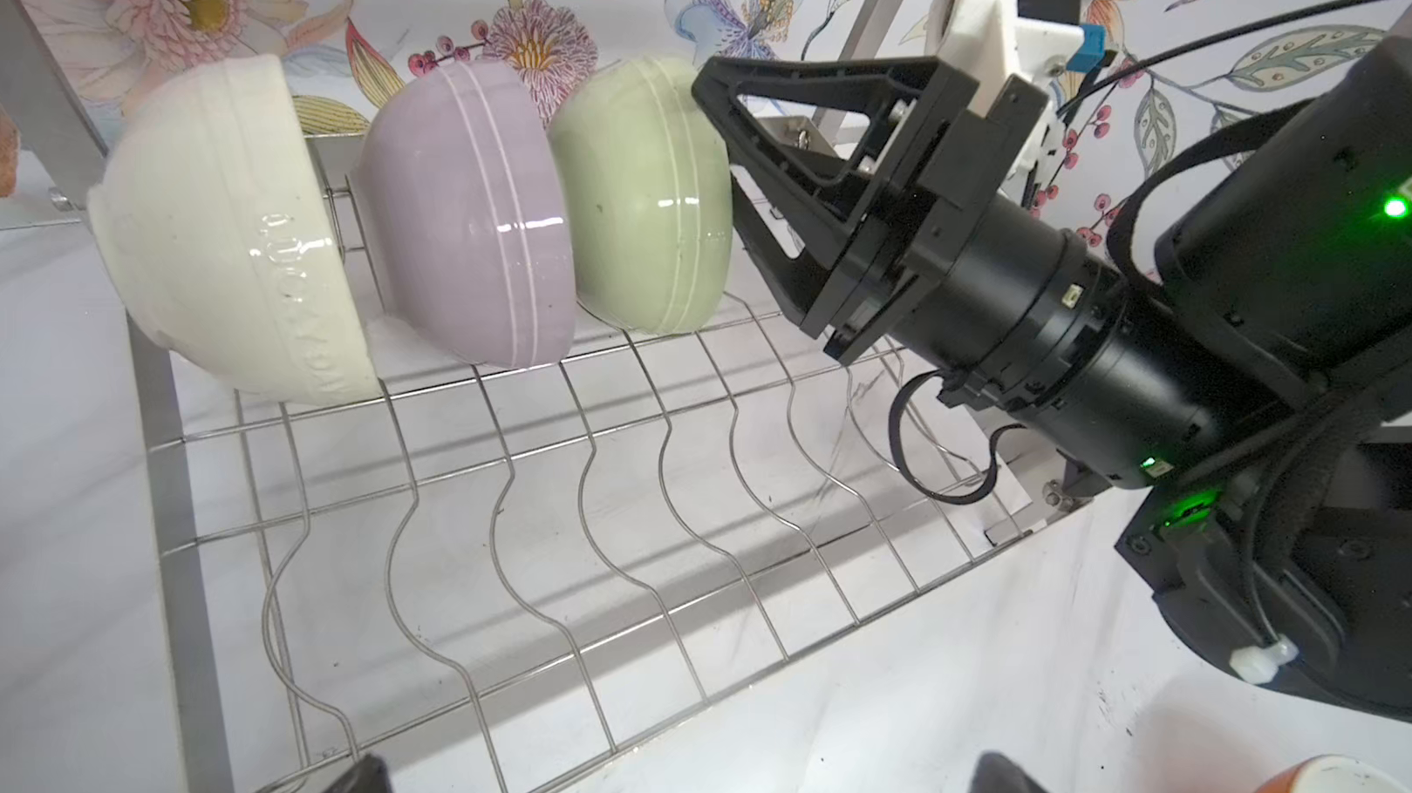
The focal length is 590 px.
Using depth, how far is the pale green bowl near column 637, row 146 from the cream bowl near column 207, row 207?
(A) 32 mm
(B) 53 mm
(C) 142 mm
(D) 86 mm
(C) 142 mm
I need the width of the lilac bowl near column 451, row 179.
(A) 73 mm
(B) 113 mm
(A) 73 mm
The cream bowl near column 207, row 207: how wide?
(A) 231 mm
(B) 417 mm
(C) 128 mm
(D) 71 mm
(D) 71 mm
Tell me how far into the scene the cream bowl near column 207, row 207 sits, measured from the camera.
(A) 169 mm
(B) 305 mm
(C) 548 mm
(A) 169 mm
Give me the depth of the pale green bowl near column 637, row 146.
(A) 105 mm
(B) 231 mm
(B) 231 mm
camera to the lilac bowl near column 451, row 179 distance pls
(A) 300 mm
(B) 453 mm
(C) 198 mm
(D) 684 mm
(C) 198 mm
